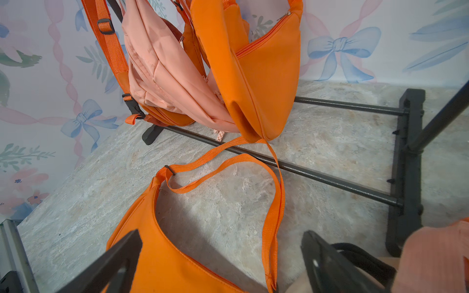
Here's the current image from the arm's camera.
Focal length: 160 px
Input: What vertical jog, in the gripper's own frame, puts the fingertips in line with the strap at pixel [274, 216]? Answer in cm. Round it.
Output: It's 12cm down in the gripper's frame.
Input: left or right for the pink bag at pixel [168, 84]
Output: I'm going with left.
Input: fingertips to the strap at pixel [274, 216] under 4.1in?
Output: No
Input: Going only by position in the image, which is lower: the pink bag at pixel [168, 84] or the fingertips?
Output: In the image, the fingertips appear lower than the pink bag at pixel [168, 84].
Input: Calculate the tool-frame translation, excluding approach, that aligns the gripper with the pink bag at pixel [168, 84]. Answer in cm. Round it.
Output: Shift 8cm to the left and 6cm up.
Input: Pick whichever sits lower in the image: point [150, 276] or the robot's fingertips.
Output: In the image, point [150, 276] appears lower than the robot's fingertips.
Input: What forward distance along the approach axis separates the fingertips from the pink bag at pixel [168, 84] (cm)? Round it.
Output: About 18cm.
